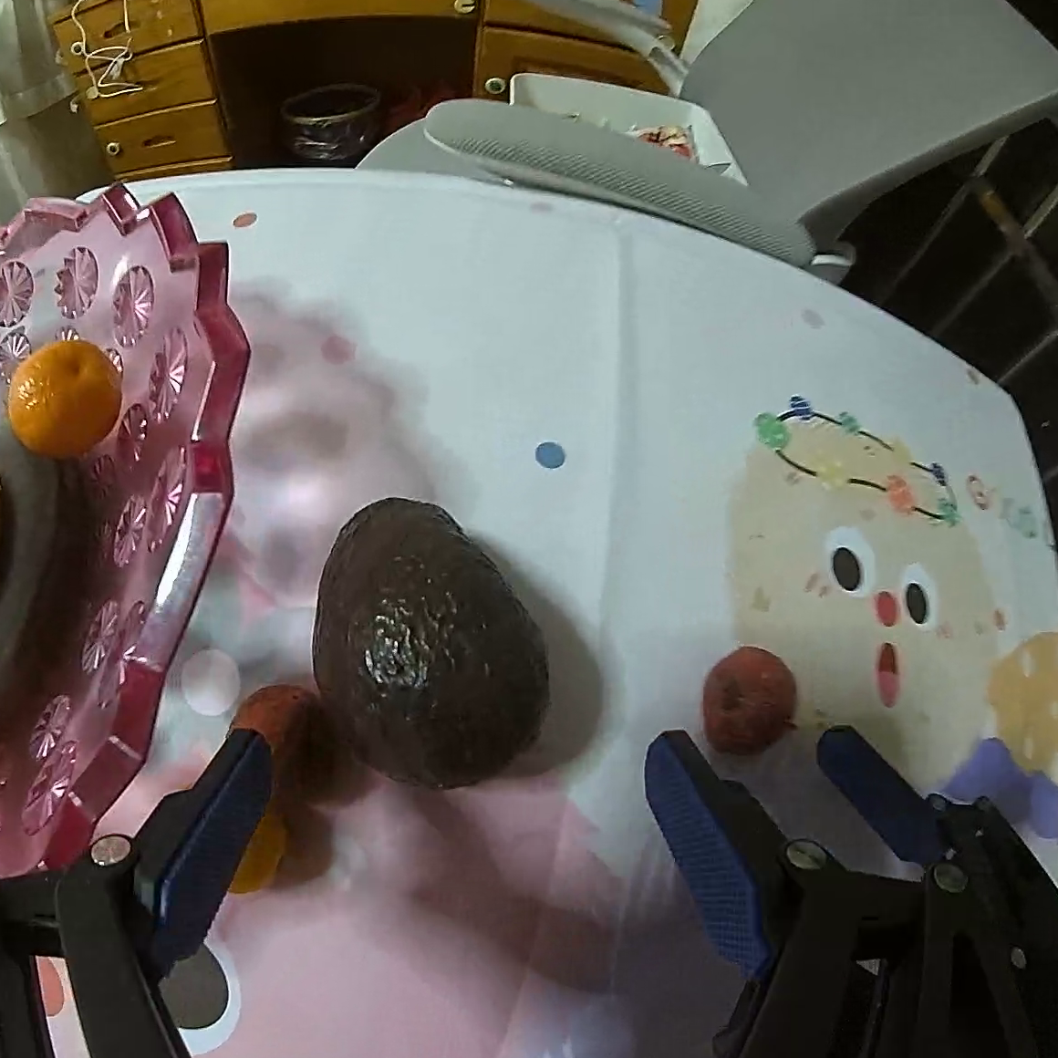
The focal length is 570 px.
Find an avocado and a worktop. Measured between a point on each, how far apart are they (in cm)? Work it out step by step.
Avocado: at (430, 642), depth: about 12.1 cm
Worktop: at (455, 318), depth: about 20.7 cm
Gap across the image: about 12.0 cm
Depth gap = 20.7 - 12.1 = 8.6 cm
Distance = sqrt(gap across the image^2 + depth gap^2) = sqrt(12.0^2 + 8.6^2) = 14.8 cm
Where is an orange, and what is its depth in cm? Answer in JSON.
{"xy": [264, 852], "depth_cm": 13.4}
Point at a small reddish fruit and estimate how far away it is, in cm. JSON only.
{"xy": [285, 713], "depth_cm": 14.1}
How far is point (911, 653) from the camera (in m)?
0.17
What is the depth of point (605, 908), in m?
0.15
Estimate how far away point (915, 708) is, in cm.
16.9
